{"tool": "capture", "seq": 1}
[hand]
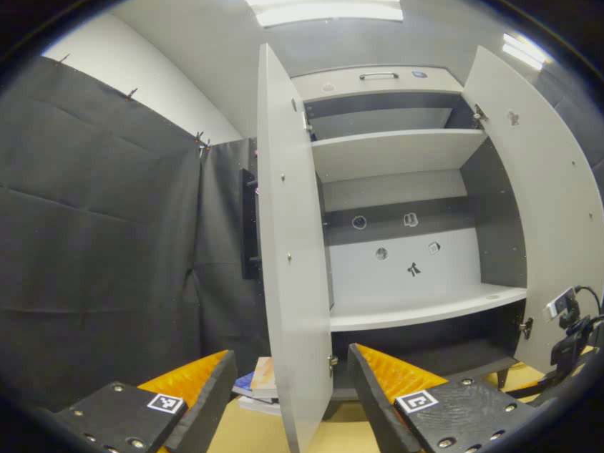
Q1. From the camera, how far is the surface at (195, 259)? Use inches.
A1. 36.5

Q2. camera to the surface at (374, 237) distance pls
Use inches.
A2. 24.9

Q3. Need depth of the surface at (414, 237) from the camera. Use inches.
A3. 24.2

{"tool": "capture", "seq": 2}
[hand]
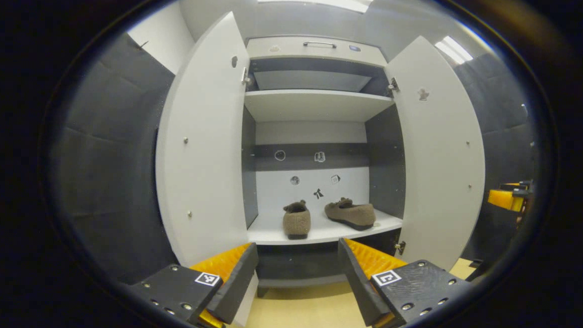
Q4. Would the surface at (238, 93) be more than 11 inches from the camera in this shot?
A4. Yes.

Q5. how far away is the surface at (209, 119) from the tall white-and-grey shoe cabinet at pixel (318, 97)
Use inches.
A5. 14.3

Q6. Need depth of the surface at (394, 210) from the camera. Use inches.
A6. 18.2

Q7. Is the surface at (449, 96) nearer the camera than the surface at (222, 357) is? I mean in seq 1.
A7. No.

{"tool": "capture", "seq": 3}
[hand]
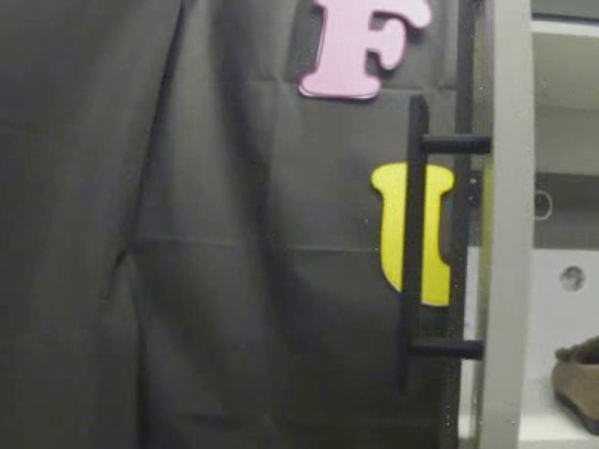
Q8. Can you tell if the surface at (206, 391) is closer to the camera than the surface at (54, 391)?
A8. No.

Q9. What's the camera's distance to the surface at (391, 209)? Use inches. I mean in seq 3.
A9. 39.0

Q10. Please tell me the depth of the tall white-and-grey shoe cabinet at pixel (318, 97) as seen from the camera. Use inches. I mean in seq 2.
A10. 18.3

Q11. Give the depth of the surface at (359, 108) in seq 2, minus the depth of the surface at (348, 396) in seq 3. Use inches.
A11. -17.2

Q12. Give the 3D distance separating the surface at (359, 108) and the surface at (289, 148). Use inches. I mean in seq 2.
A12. 13.9

